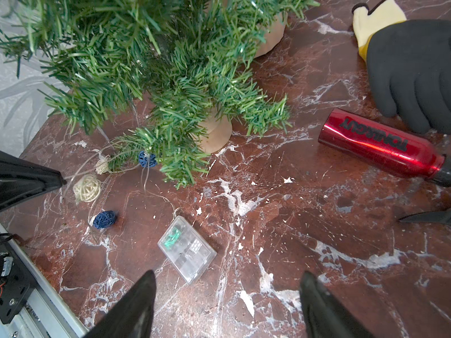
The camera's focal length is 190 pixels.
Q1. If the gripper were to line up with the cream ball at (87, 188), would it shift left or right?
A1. Easy: left.

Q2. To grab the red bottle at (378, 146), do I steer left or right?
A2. It's right for the red bottle at (378, 146).

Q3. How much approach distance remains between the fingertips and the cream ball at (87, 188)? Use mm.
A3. 280 millimeters.

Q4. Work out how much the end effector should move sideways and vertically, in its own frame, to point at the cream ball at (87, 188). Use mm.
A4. It's 296 millimeters to the left and 123 millimeters down.

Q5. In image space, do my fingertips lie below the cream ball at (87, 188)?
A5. Yes.

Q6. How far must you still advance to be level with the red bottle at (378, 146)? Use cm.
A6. About 14.7 centimeters, forward only.

